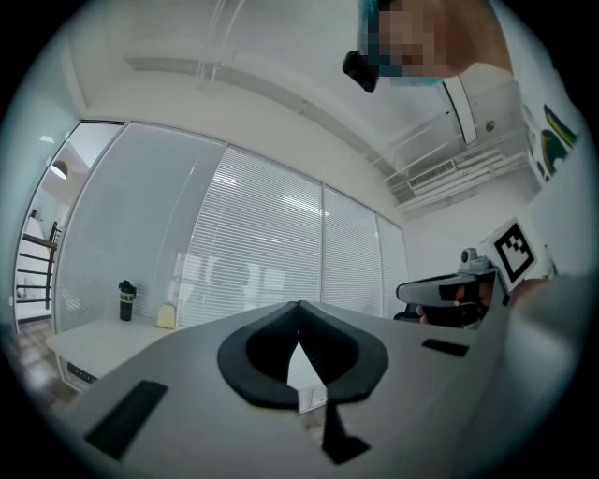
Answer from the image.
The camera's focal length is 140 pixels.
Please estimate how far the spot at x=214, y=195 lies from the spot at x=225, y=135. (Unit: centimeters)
I'd say 69.9 cm.

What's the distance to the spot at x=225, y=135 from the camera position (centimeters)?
It's about 111.5 cm away.

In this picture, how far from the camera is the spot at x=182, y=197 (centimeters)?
82.9 cm or so.

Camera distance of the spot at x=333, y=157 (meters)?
Approximately 1.943 m.

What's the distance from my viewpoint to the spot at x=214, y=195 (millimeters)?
Approximately 968 mm.

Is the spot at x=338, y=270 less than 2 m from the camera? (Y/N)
Y

